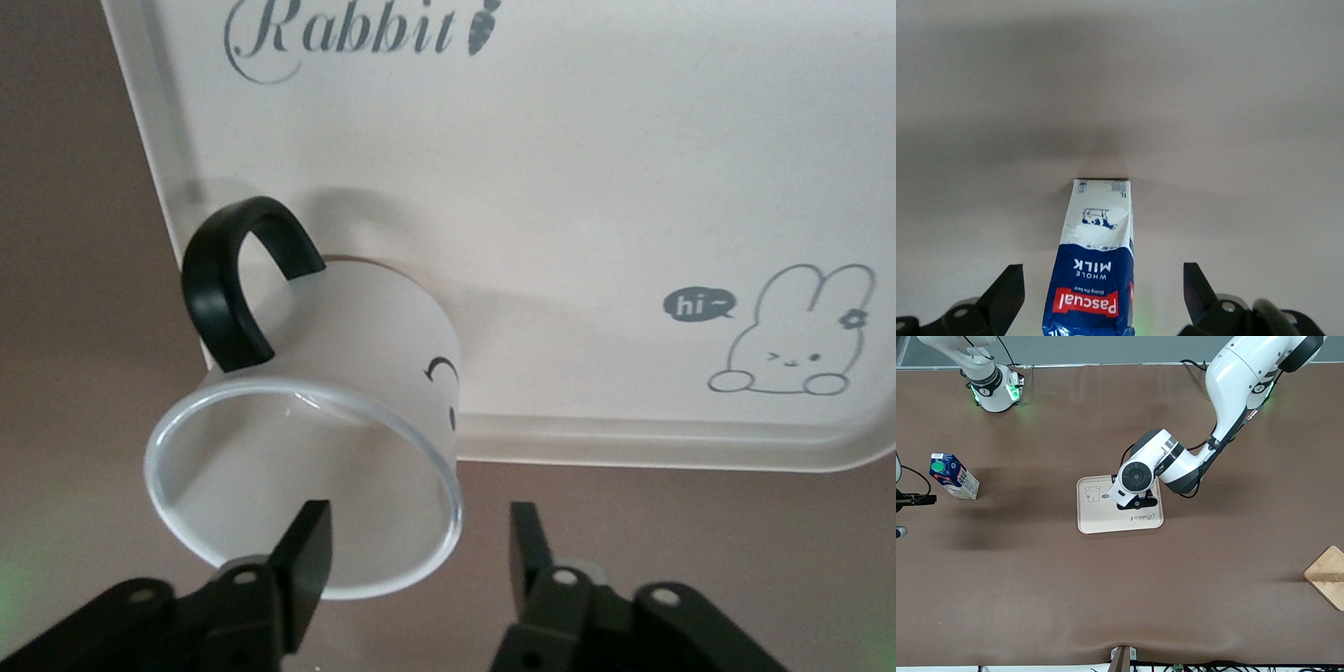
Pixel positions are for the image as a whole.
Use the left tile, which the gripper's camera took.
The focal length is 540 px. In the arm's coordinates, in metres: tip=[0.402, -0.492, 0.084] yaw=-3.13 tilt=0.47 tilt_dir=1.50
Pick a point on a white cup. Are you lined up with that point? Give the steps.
White cup: at (315, 462)
Where the gripper would land: (424, 494)
Gap right in the image ~ -0.046 m
Gap up in the image ~ -0.013 m (measured parallel to the ground, though from here the point appears above the landing spot)
Image right, in the arm's axes = (cos(yaw), sin(yaw)) = (cos(-3.13), sin(-3.13)) = (-1.000, -0.012)
Image up, in the arm's axes = (-sin(yaw), cos(yaw)) = (0.012, -1.000)
Move = gap right * image right + gap up * image up = -0.046 * (-1.000, -0.012) + (-0.013) * (0.012, -1.000) = (0.046, 0.014) m
New position = tip + move = (0.402, -0.492) + (0.046, 0.014) = (0.448, -0.478) m
Length of the move = sqrt(0.046**2 + 0.014**2) = 0.048 m
Lined up (within 0.02 m)? 0.048 >= 0.02, so no
